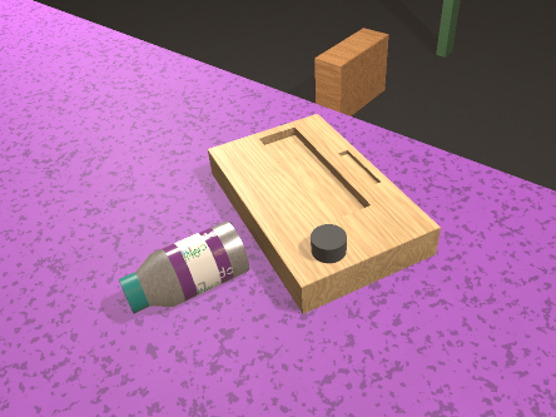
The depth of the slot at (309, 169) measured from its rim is 1cm.
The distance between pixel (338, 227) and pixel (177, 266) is 13cm.
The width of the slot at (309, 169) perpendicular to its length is 4cm.
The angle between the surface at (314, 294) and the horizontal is 90°.
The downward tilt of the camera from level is 42°.
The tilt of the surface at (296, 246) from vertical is 90°.
